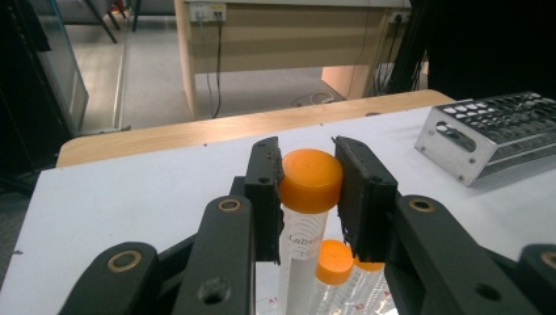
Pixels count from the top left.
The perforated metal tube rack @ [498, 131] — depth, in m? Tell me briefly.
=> Somewhere near 0.368 metres.
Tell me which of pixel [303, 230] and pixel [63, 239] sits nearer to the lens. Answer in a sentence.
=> Pixel [303, 230] is closer.
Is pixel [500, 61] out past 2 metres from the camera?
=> nope
